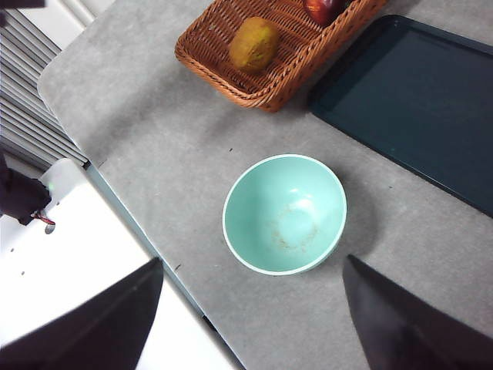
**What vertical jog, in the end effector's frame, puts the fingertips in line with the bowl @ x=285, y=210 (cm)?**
down by 9.1 centimeters

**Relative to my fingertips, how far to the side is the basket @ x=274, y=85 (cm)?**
right by 2.4 centimeters

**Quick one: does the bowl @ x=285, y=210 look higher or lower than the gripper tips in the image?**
higher

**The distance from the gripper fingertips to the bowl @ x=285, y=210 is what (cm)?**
25.7 centimeters

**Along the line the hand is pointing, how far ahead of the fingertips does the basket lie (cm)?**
28.8 centimeters

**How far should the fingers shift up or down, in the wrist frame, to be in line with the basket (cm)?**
up by 3.6 centimeters

